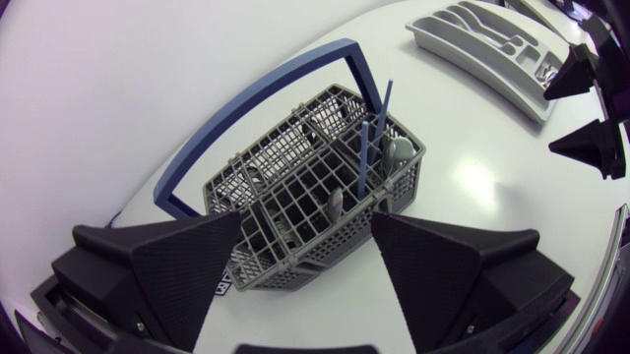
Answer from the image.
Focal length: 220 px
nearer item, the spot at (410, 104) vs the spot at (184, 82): The spot at (410, 104)
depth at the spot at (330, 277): 26.2 cm
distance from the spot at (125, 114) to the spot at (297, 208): 55.1 cm
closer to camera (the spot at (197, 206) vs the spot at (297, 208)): The spot at (297, 208)
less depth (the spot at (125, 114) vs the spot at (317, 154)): The spot at (317, 154)
